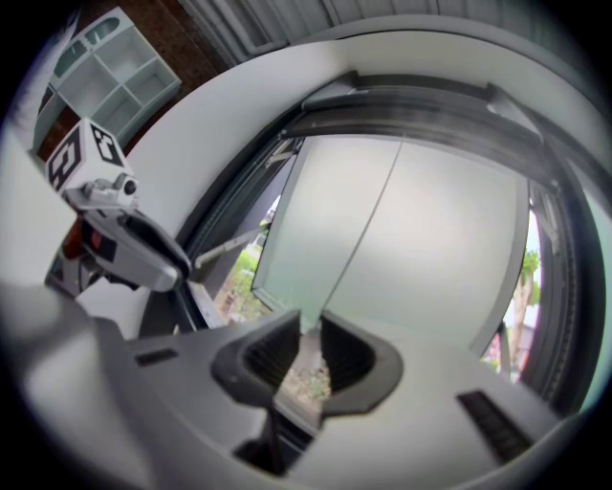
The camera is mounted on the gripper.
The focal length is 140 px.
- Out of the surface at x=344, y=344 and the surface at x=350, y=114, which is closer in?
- The surface at x=344, y=344.
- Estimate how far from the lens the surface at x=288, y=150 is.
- 50 cm.
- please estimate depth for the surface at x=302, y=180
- 56 cm.
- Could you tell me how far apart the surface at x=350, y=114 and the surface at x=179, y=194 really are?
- 61 cm.
